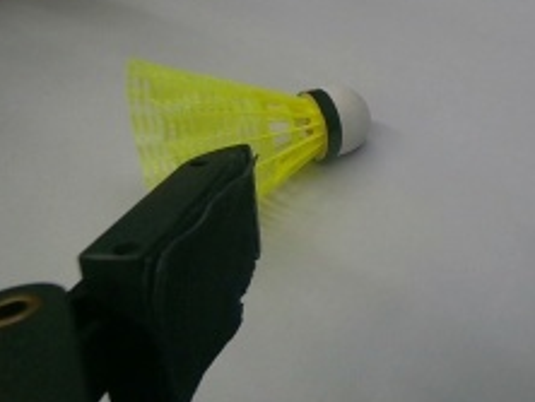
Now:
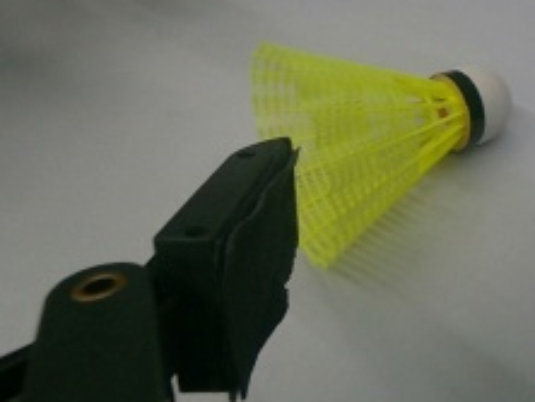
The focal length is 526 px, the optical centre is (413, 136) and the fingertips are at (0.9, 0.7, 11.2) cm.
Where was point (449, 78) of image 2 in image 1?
[311, 95]
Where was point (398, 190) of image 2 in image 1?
[266, 196]
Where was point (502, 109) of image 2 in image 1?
[360, 123]
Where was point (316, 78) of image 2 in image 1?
[190, 96]
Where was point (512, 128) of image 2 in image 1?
[372, 141]
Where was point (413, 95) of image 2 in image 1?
[280, 111]
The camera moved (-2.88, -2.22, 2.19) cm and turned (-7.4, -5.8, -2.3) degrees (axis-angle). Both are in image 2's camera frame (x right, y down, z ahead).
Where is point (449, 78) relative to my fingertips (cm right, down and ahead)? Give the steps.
Same point in image 1: (311, 95)
Lens distortion: small
With the camera's turn undone = (311, 95) rotated by (7.4, 5.8, 2.3) degrees = (367, 24)
Shift in x = 367 - 449 = -82 px
Pixels from centre = 367 - 413 = -46 px
Depth = (focal length · move right - pixels from centre · move ahead) / shift = (526 · (-2.88) - (-46) · 2.19) / (-82) = (-1514.88 - (-100.74)) / (-82) = -1414.14 / (-82) = 17.2 cm
Right of the camera = (x - centre x) · depth / focal length = (449 - 413) · 17.2 / 526 = 1.2 cm
Down from the camera = (y - centre y) · depth / focal length = (78 - 136) · 17.2 / 526 = -1.9 cm
Offset = (right, down, depth) - fingertips = (1.2, -1.9, 17.2) - (0.9, 0.7, 11.2) = (0.3, -2.6, 6.0) cm
Between the fingers? no
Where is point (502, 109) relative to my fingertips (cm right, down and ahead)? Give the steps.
Same point in image 1: (360, 123)
Lens distortion: small
With the camera's turn undone = (360, 123) rotated by (7.4, 5.8, 2.3) degrees = (415, 54)
Shift in x = 415 - 502 = -87 px
Pixels from centre = 415 - 413 = 2 px
Depth = (focal length · move right - pixels from centre · move ahead) / shift = (526 · (-2.88) - 2 · 2.19) / (-87) = (-1514.88 - 4.38) / (-87) = -1519.26 / (-87) = 17.5 cm
Right of the camera = (x - centre x) · depth / focal length = (502 - 413) · 17.5 / 526 = 3.0 cm
Down from the camera = (y - centre y) · depth / focal length = (109 - 136) · 17.5 / 526 = -0.9 cm
Offset = (right, down, depth) - fingertips = (3.0, -0.9, 17.5) - (0.9, 0.7, 11.2) = (2.1, -1.6, 6.3) cm
Between the fingers? no
